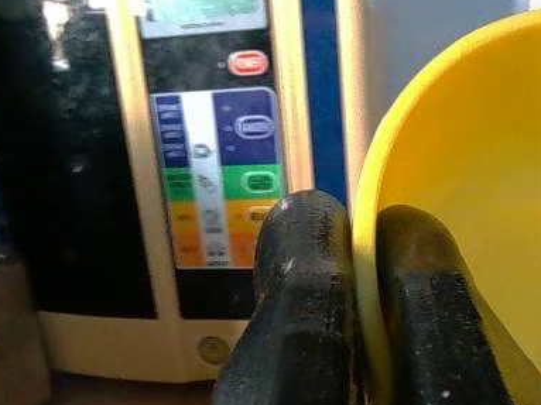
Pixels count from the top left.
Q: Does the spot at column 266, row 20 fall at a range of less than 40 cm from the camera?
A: yes
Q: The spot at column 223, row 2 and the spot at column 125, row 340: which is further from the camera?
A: the spot at column 125, row 340
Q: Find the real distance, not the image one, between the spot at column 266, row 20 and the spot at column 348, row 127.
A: approx. 6.8 cm
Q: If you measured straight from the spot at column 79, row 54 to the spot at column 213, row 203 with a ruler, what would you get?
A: approx. 10.8 cm
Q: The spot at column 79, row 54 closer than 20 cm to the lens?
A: no
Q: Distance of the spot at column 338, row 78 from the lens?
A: approx. 28.5 cm
